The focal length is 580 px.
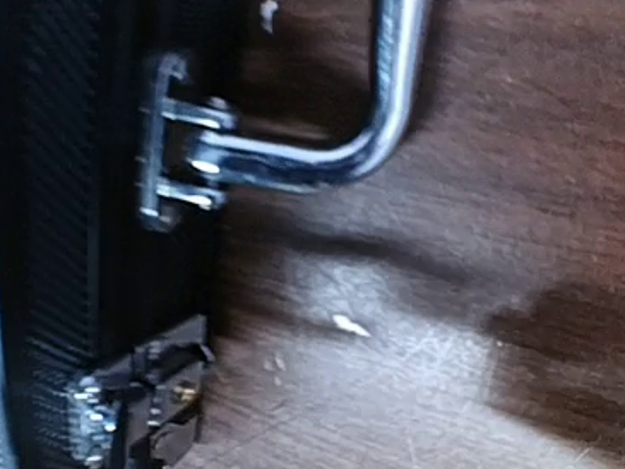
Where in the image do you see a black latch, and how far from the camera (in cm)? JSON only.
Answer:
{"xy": [139, 399], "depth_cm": 11.3}

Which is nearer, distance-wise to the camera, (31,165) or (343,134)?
(31,165)

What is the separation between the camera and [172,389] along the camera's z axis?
0.128 meters

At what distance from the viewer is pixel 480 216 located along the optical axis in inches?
4.13

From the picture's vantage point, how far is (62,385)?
0.337 ft

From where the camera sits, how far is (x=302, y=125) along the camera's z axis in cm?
11.8

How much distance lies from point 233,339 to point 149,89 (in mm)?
71

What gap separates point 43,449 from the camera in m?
0.104

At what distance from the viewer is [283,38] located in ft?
0.373

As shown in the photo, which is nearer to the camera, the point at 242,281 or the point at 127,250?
the point at 127,250

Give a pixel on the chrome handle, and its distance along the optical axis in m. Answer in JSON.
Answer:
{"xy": [403, 24], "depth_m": 0.096}

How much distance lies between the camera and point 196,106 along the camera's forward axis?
0.323 feet

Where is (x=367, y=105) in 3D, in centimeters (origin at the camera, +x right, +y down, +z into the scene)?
(1.1, -2.4, 10.9)

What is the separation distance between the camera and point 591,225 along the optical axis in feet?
0.312

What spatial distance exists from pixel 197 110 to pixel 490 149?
52 millimetres

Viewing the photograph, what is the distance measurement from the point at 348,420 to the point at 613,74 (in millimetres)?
94

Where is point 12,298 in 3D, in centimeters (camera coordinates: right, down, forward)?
(-4.9, 1.1, 8.7)

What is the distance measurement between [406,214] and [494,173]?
19 millimetres

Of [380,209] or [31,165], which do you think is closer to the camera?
[31,165]
